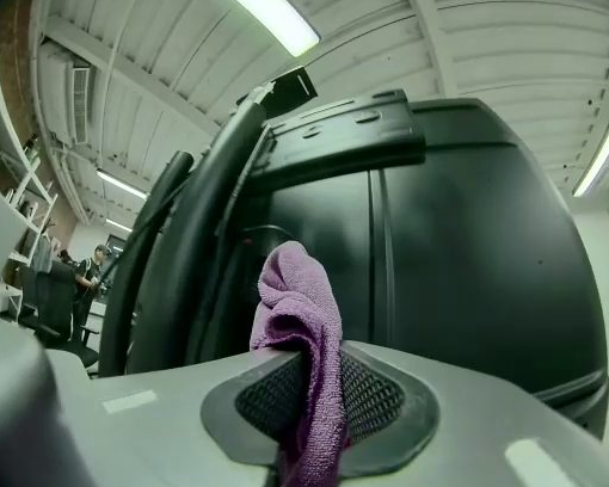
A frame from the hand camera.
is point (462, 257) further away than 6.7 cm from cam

Yes

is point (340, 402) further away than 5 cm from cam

Yes

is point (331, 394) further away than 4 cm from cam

Yes

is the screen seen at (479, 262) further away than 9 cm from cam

Yes

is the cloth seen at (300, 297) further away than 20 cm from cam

No

